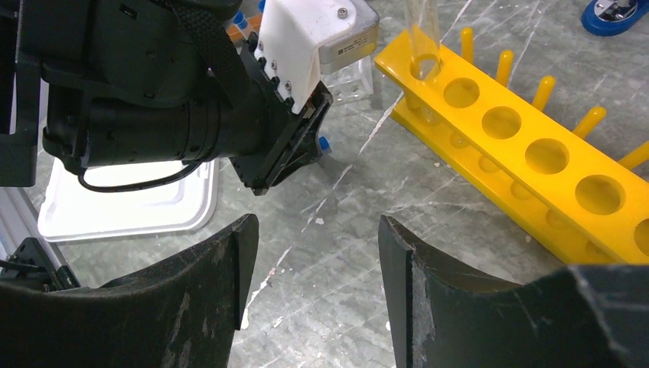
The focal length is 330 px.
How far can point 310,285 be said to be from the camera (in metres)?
0.310

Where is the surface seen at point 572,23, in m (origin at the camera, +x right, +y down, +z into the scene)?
(0.214, -0.140, 0.290)

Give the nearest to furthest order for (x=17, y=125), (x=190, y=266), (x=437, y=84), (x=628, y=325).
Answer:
1. (x=628, y=325)
2. (x=190, y=266)
3. (x=17, y=125)
4. (x=437, y=84)

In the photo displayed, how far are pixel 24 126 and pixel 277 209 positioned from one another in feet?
0.741

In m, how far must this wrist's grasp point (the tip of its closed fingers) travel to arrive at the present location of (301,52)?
0.101

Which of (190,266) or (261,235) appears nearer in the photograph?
(190,266)

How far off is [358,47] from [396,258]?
0.136 m

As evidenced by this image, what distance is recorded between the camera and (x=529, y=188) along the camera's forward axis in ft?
0.624

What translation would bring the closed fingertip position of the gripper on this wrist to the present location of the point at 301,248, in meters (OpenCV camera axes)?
(-0.023, 0.046, 0.174)

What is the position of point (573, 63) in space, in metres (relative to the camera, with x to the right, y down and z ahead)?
(0.208, -0.102, 0.281)

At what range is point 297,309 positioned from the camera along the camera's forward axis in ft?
1.012

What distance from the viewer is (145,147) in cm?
17.8

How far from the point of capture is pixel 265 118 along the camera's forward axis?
0.740 feet

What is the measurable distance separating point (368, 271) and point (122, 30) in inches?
9.68

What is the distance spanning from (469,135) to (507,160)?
1.05 inches

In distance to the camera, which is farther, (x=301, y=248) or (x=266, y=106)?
(x=301, y=248)

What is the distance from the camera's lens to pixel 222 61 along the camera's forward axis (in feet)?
0.512

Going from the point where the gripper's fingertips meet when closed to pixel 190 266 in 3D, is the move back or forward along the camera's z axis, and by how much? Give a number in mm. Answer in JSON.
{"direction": "back", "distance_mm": 62}

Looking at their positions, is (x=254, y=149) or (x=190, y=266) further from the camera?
(x=254, y=149)

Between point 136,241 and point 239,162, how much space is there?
235mm

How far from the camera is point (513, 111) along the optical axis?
201mm

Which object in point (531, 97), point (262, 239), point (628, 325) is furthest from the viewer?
point (262, 239)

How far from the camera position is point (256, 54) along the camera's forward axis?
22.7 cm

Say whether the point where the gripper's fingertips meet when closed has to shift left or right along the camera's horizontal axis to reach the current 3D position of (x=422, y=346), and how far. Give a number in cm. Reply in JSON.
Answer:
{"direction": "right", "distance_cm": 2.8}

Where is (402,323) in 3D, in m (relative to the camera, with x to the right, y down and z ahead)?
(0.022, 0.042, 0.098)

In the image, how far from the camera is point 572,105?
0.273 meters

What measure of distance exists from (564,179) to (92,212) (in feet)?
1.635
